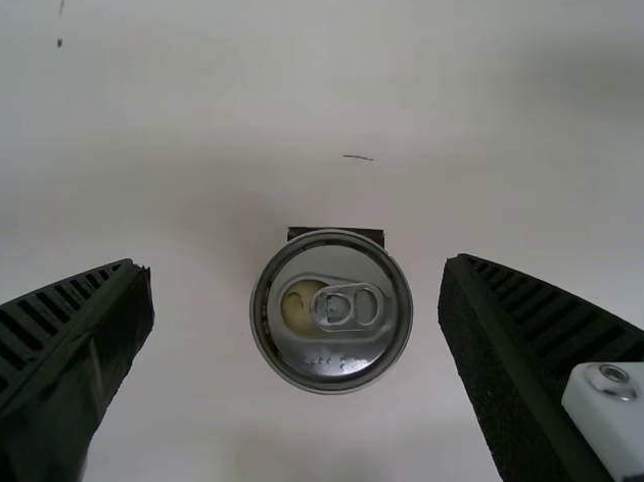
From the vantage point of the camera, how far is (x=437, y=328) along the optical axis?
282 millimetres

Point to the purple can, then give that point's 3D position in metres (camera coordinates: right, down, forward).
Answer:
[349, 356], at (0.009, 0.039, 0.137)

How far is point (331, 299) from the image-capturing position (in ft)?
0.458

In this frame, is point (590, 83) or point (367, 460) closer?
point (367, 460)

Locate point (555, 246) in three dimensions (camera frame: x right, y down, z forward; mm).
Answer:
(175, 4, 296)

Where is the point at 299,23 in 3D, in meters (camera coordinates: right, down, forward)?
(-0.019, -0.179, 0.323)

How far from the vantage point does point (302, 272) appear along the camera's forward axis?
0.462 feet

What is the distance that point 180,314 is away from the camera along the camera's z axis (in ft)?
0.914

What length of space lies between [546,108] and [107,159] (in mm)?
346

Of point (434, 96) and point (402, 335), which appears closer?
point (402, 335)

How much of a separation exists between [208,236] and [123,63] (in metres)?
0.159

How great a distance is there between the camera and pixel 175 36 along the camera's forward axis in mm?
318

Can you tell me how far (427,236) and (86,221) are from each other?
0.250m

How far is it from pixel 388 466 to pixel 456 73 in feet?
0.980

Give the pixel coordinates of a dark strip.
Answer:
(375,237)

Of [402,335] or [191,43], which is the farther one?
[191,43]

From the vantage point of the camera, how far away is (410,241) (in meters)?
0.293

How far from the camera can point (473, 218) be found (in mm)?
298

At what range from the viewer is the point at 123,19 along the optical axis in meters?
0.319
